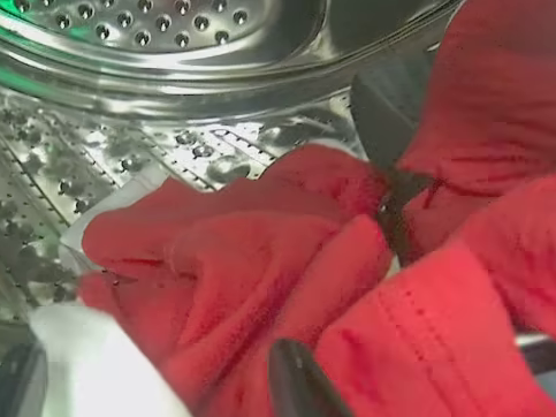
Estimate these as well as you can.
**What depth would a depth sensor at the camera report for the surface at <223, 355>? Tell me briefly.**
The depth of the surface at <223, 355> is 12.1cm.

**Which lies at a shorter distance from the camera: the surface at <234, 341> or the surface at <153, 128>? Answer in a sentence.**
Between the surface at <234, 341> and the surface at <153, 128>, the lens is nearest to the surface at <234, 341>.

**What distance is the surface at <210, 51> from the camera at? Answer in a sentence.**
The distance between the lens and the surface at <210, 51> is 39.0cm.

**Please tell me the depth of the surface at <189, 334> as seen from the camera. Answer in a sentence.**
Along the camera's viewing axis, the surface at <189, 334> is 12.5cm out.

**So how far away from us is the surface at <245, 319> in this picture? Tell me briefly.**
The surface at <245, 319> is at a depth of 12.8cm.

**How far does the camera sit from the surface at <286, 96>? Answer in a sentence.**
From the viewpoint of this photo, the surface at <286, 96> is 38.2cm away.

